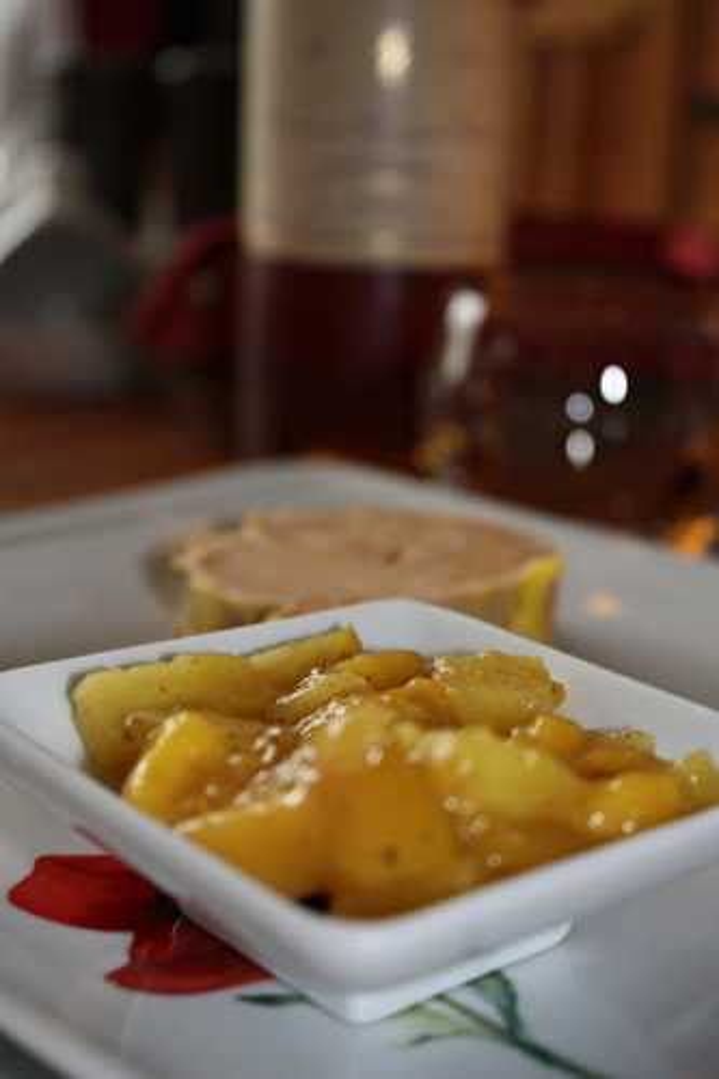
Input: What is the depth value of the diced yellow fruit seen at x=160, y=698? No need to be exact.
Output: 33 cm
